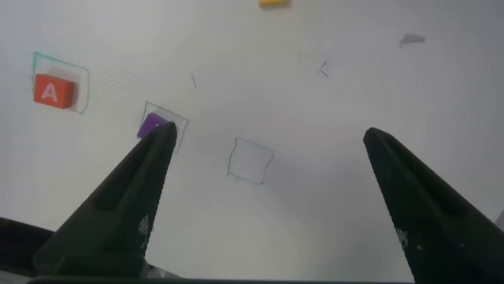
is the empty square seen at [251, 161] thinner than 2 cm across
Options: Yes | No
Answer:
No
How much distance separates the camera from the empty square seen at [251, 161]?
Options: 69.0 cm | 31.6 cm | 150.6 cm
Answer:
31.6 cm
